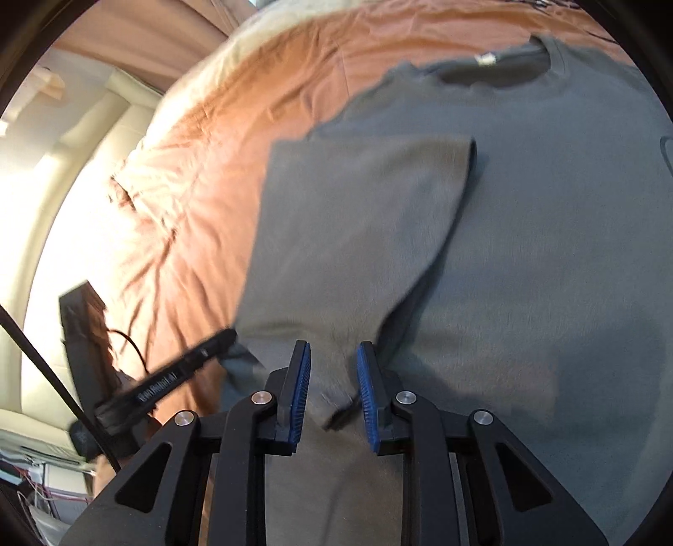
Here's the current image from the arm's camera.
What's the z-distance of the surface at (339, 267) from the camera?
[A] 0.152 meters
[B] 0.078 meters
[C] 0.581 meters
[D] 0.298 meters
Answer: [A]
distance camera the surface at (271, 134)
[A] 0.473 meters
[B] 0.301 meters
Answer: [B]
How far away from the viewer does the surface at (446, 232) sit?
[A] 0.122 meters
[B] 0.026 meters
[C] 0.056 meters
[D] 0.012 meters
Answer: [A]
What's the camera's distance to the surface at (482, 221)?
[A] 0.114 meters
[B] 0.073 meters
Answer: [A]
From the camera, how far is the surface at (219, 238)?
[A] 0.142 meters
[B] 0.289 meters
[C] 0.588 meters
[D] 1.194 meters
Answer: [B]
Quick sanity check: the surface at (531, 182) more than 0.2 meters out from the camera?
[A] Yes
[B] No
Answer: [B]
Looking at this photo, what's the depth of the surface at (119, 294)?
[A] 0.456 meters
[B] 0.244 meters
Answer: [A]
